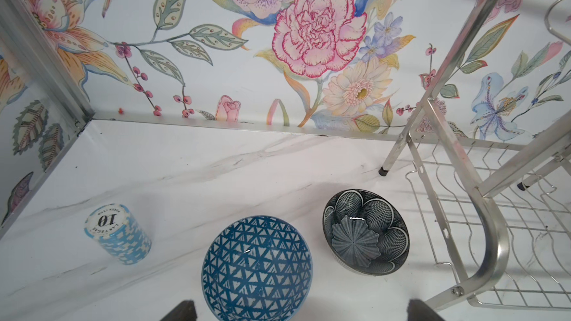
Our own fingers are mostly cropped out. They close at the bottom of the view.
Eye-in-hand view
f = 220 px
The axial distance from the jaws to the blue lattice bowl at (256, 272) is 14 cm.
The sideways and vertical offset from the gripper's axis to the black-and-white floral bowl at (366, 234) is 10 cm right and 12 cm down.
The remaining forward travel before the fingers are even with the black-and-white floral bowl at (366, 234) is 20 cm.
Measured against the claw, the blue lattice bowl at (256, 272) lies left.
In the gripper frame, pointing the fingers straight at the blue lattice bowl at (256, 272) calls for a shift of 6 cm left and 13 cm down.
